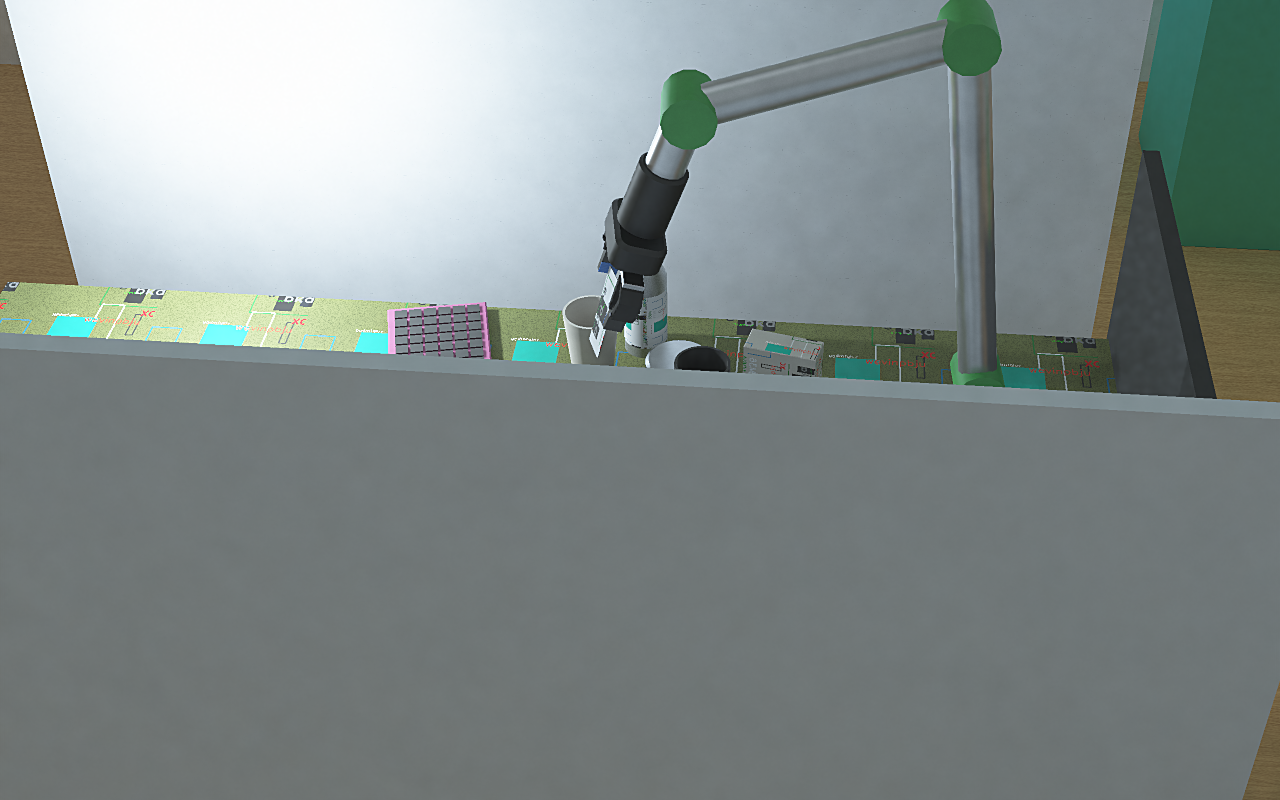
- Who's closer to the camera, the card at <602, 312> or pixel <581, 318>?
- The card at <602, 312>
- pixel <441, 334> further than 1 meter from cam
- Yes
- When you look at this picture and think about how far things are from the camera, which would you say is nearer, pixel <231, 330> or pixel <989, 80>?
- Pixel <989, 80>
- 4 meters: is pixel <648, 282> farther than that from the camera?
- No
